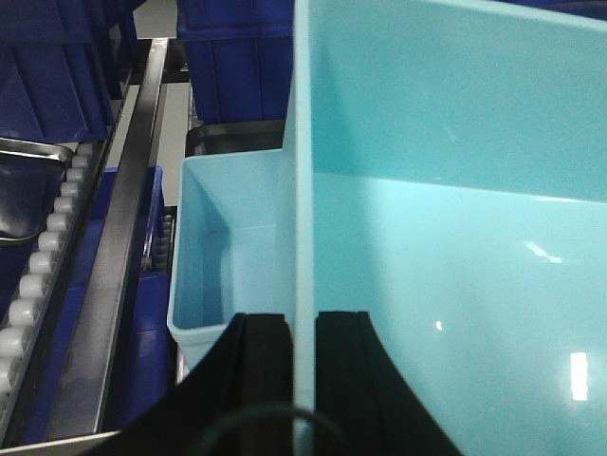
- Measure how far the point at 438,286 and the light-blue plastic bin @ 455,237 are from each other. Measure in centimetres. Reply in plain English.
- In the real scene, the point at 438,286 and the light-blue plastic bin @ 455,237 are separated by 3.0 cm, point to point.
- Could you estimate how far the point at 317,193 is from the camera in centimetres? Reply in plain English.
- The image puts the point at 317,193 at a depth of 24.8 cm.
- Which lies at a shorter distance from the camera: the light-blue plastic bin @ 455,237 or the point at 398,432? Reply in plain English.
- The nearer to the camera, of the light-blue plastic bin @ 455,237 and the point at 398,432, is the point at 398,432.
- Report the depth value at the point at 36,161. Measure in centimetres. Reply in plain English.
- Relative to the camera, the point at 36,161 sits at a depth of 69.8 cm.
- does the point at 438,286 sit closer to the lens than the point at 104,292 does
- Yes.
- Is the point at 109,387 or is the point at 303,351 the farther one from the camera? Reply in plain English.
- Of the point at 109,387 and the point at 303,351, the more distant from the viewpoint is the point at 109,387.
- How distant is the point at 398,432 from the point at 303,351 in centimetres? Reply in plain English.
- The distance from the point at 303,351 to the point at 398,432 is 2.6 cm.
